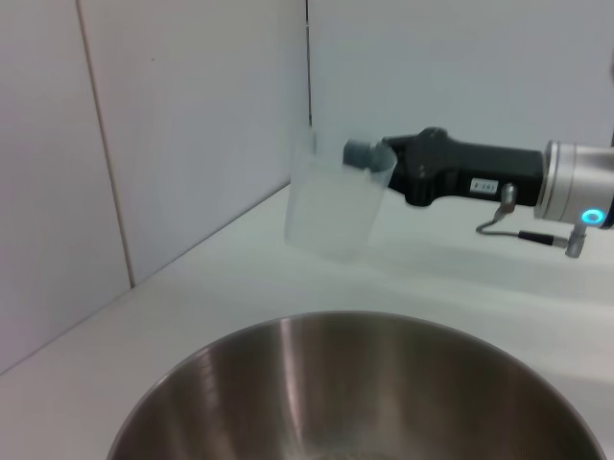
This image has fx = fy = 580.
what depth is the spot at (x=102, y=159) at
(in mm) 517 millimeters
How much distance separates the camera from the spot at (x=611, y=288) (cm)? 52.6 centimeters
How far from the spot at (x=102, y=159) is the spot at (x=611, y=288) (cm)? 46.6 centimeters
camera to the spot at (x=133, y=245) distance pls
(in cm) 57.2 centimeters
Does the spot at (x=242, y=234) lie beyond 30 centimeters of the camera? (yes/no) Yes
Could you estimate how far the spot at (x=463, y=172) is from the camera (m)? 0.414 meters
